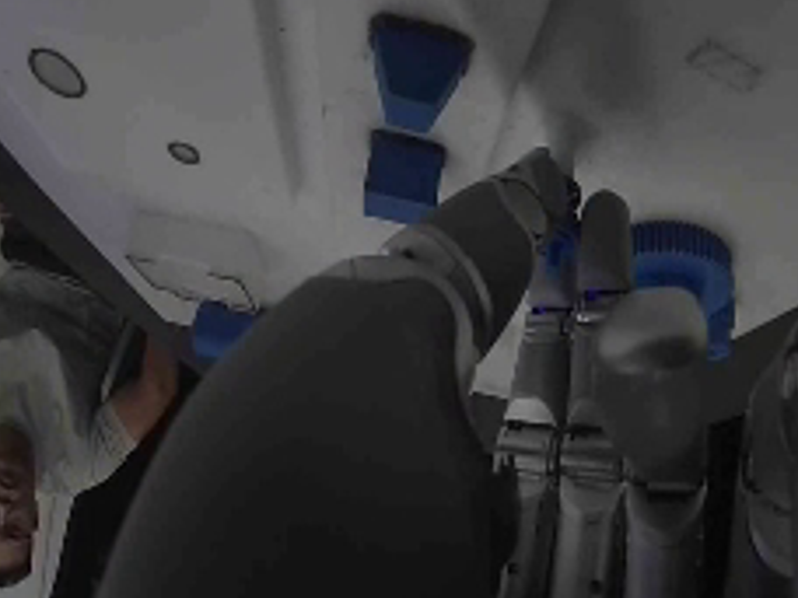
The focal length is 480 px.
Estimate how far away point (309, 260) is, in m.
0.230
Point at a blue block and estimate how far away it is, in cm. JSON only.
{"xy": [414, 68], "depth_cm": 9.4}
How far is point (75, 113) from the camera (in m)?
0.129
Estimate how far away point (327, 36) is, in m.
0.100
